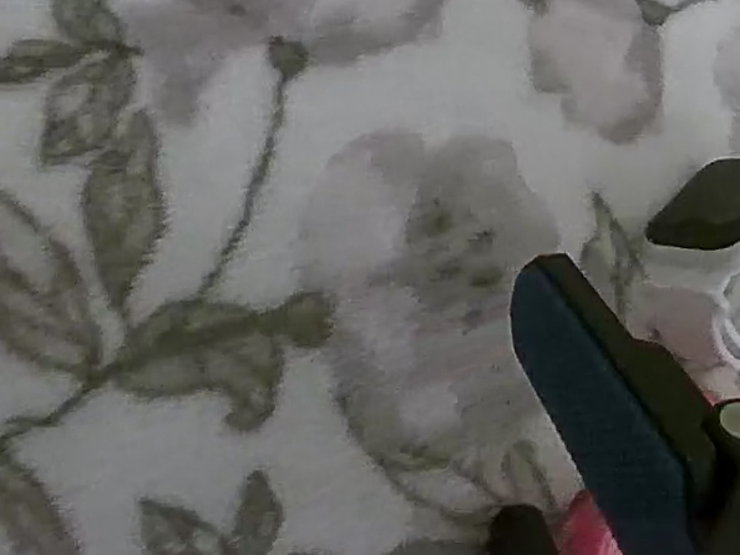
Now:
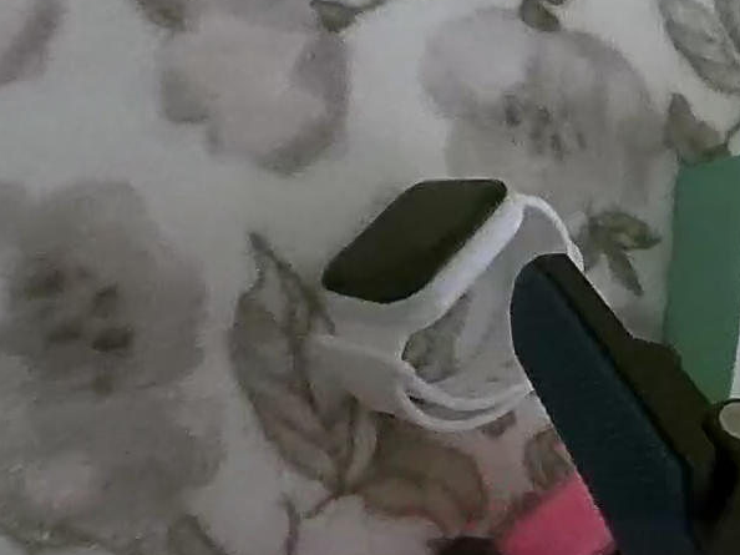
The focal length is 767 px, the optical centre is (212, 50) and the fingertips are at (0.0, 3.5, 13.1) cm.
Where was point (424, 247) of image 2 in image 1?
[732, 209]
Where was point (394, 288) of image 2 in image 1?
[714, 240]
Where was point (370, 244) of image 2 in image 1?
[681, 207]
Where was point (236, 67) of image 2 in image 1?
[585, 49]
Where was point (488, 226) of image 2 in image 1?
out of view
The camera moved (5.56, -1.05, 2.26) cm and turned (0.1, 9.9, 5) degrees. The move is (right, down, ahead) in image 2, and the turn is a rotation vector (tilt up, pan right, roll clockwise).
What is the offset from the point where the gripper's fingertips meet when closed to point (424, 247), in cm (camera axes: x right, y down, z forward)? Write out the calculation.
Match in image 1: (732, 209)
Lens distortion: too large to triangulate
Estimated depth ≈ 13.7 cm
Right of the camera ≈ 4.0 cm
Down from the camera ≈ 3.7 cm
From the fingertips = (right, down, depth) − fingertips = (4.0, 3.7, 13.7) − (0.0, 3.5, 13.1) = (4.0, 0.2, 0.6) cm
Would closing now pinch that exact spot? maybe
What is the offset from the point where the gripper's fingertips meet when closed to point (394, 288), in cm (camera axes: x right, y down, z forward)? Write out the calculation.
Match in image 1: (714, 240)
Lens distortion: too large to triangulate
Estimated depth ≈ 13.2 cm
Right of the camera ≈ 3.3 cm
Down from the camera ≈ 4.3 cm
From the fingertips = (right, down, depth) − fingertips = (3.3, 4.3, 13.2) − (0.0, 3.5, 13.1) = (3.3, 0.8, 0.1) cm
Would closing now pinch that exact spot? maybe
